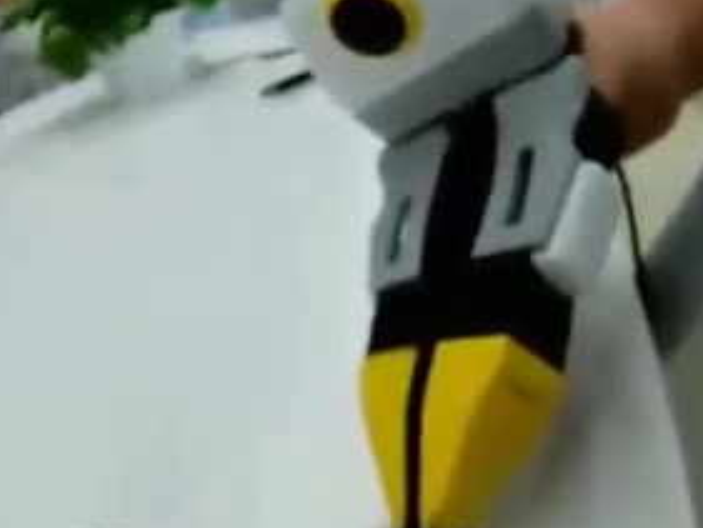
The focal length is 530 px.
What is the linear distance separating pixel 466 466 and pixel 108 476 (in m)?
0.14

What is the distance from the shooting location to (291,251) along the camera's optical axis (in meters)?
0.29

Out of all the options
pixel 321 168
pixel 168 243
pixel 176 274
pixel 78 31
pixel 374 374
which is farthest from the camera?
pixel 78 31

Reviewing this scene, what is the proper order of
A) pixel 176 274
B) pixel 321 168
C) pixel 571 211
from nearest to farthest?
pixel 571 211, pixel 176 274, pixel 321 168

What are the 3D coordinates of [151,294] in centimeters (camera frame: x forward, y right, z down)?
(27.5, -10.9, 1.4)

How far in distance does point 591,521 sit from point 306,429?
0.341 ft

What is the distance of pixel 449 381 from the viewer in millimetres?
116

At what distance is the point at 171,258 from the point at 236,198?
3.17 inches

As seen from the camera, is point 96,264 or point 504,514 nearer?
point 504,514

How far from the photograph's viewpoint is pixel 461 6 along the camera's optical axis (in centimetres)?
13.1

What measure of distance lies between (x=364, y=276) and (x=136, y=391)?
12.2 centimetres

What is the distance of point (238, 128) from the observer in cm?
52.0

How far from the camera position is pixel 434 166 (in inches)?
6.59

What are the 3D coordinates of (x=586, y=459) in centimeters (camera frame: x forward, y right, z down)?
(15.8, 7.9, 6.5)

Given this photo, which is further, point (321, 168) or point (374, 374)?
point (321, 168)

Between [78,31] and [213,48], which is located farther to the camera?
[213,48]

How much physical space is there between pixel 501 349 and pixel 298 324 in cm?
14.0

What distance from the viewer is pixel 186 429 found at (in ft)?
0.62

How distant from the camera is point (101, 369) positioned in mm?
225

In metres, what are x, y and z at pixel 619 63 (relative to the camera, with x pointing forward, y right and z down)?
(0.177, 0.100, -0.080)

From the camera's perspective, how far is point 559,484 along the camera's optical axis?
0.15 meters

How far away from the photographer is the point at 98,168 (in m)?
0.49

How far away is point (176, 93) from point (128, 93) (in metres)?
0.08
